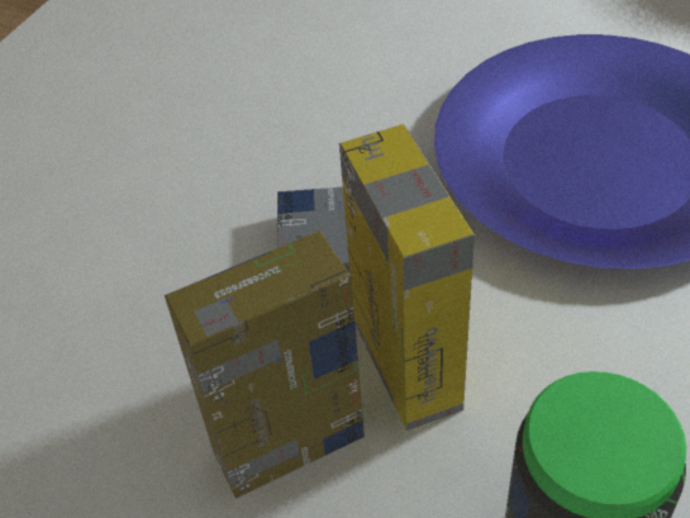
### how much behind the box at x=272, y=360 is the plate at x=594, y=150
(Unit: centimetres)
~25.9 cm

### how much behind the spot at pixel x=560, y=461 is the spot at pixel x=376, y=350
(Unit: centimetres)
~18.3 cm

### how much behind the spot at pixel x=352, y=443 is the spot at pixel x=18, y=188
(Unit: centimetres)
~16.9 cm

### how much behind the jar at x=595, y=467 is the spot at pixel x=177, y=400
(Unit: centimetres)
~20.0 cm

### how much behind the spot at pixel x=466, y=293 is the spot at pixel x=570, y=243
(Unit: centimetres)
~16.5 cm

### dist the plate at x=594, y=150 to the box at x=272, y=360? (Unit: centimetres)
~37.9 cm

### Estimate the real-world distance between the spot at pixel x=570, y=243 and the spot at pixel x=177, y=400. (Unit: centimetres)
~30.0 cm

